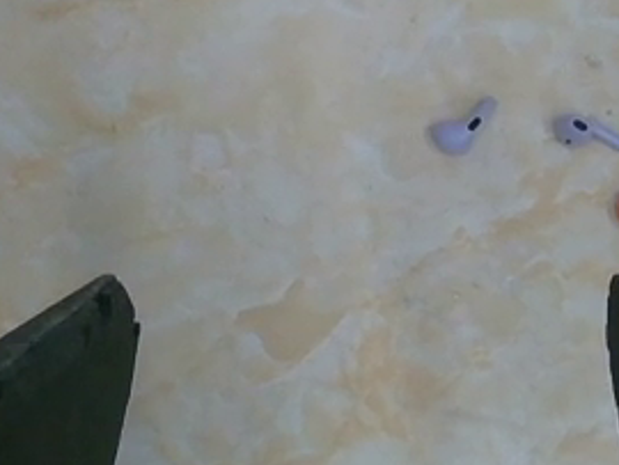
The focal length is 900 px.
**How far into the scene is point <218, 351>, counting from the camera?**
Maybe 35.9 centimeters.

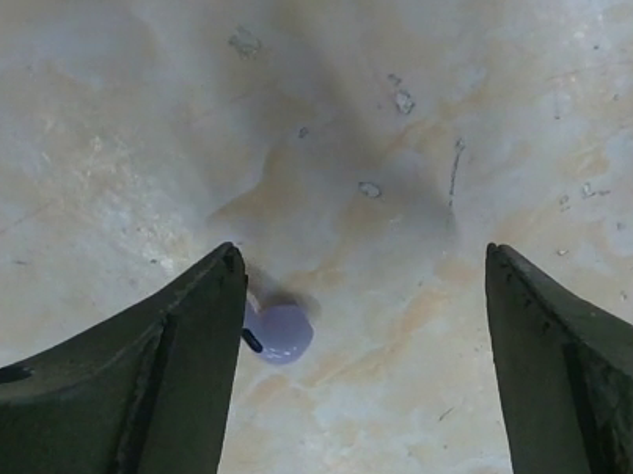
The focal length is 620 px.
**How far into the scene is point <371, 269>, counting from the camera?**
Maybe 16.7 centimeters.

